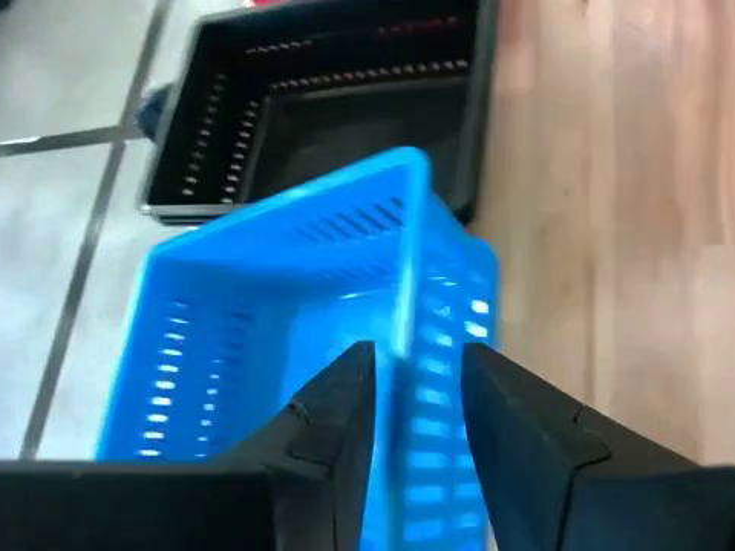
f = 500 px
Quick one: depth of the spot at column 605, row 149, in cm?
I'd estimate 27.7 cm.
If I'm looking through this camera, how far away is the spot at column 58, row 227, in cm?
It's 190.4 cm away.
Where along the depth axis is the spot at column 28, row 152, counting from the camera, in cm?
It's roughly 216.1 cm from the lens.
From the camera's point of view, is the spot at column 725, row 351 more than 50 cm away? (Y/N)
N.
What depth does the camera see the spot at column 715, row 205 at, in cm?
Around 24.4 cm.
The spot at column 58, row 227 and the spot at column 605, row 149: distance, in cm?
roughly 209.0 cm
